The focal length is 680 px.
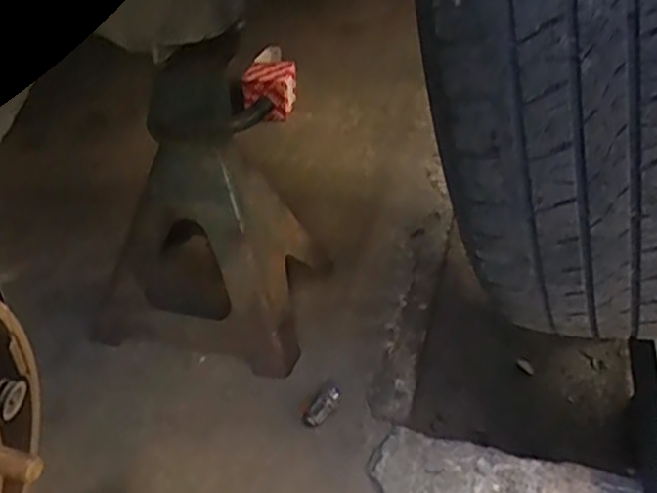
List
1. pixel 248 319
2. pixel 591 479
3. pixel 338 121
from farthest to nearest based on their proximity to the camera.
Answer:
pixel 338 121
pixel 248 319
pixel 591 479

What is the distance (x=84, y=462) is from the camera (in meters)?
0.72

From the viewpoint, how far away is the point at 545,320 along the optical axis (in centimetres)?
57.7

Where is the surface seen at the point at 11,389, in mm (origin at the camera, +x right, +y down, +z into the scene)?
(-163, 73, 351)

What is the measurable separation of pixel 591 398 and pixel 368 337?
0.30 metres

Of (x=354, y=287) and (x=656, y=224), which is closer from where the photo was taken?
(x=656, y=224)

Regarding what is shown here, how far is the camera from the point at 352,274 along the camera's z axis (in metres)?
0.98

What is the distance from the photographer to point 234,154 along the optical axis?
0.78 m

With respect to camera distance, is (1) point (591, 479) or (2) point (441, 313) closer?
(1) point (591, 479)

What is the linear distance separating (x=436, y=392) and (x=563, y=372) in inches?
7.63

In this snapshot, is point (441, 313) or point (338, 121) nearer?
point (441, 313)

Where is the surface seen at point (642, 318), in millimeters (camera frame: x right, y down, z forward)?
(240, 55, 523)

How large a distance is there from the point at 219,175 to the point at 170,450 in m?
0.30

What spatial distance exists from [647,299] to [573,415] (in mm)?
407

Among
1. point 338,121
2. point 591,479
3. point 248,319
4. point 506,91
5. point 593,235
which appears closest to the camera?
point 506,91

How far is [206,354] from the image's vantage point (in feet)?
2.74

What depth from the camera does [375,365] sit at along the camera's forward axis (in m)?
0.84

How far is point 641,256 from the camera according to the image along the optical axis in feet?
1.48

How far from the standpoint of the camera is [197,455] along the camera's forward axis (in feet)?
2.34

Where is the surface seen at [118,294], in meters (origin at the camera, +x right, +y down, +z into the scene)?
(-0.257, 0.059, 0.837)

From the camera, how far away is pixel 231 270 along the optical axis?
2.587ft

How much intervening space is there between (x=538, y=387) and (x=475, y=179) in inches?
20.72

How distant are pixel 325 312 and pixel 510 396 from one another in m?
0.26
